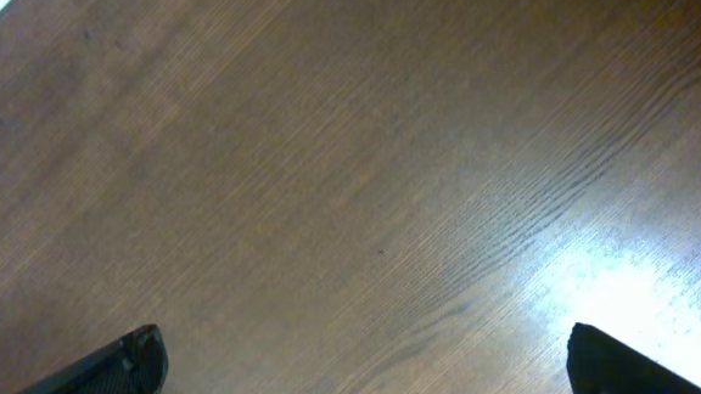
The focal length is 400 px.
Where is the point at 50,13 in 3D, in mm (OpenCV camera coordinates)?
(-231, -141, 308)

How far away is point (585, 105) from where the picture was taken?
31.8cm

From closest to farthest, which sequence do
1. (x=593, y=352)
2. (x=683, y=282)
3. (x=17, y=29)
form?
(x=593, y=352), (x=17, y=29), (x=683, y=282)

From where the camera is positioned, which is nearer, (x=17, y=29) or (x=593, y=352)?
(x=593, y=352)

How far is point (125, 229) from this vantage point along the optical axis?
316mm

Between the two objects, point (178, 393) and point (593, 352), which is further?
point (178, 393)

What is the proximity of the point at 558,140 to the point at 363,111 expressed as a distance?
0.527 ft

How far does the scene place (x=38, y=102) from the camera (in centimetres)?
31.1

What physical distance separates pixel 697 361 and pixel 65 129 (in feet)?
1.839

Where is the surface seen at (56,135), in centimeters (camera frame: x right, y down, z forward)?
(-23.1, -4.8, 31.2)

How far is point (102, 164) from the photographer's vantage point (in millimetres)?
314

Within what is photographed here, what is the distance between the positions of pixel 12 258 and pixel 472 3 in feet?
1.377

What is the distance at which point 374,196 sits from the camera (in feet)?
1.044

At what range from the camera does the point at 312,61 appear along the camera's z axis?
313mm

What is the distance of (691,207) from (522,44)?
199 millimetres

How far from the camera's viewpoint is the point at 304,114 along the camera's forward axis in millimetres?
314

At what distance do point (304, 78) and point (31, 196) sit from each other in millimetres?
236

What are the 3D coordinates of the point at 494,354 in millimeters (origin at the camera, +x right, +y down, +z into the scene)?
(121, 133, 326)

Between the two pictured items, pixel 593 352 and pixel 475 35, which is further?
pixel 475 35

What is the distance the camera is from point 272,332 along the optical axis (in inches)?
12.67

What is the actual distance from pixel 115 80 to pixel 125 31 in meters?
0.040

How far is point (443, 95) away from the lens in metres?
0.316

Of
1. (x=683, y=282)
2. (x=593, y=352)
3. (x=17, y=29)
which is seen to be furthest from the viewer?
(x=683, y=282)
